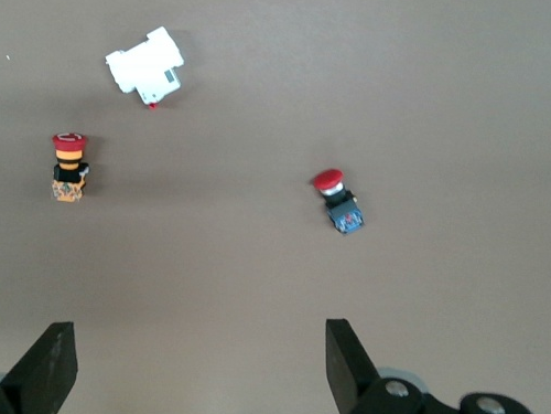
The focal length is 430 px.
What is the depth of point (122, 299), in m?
0.577
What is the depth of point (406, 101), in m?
0.529
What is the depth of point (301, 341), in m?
0.606
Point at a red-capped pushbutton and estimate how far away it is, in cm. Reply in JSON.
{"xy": [67, 140], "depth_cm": 49.3}
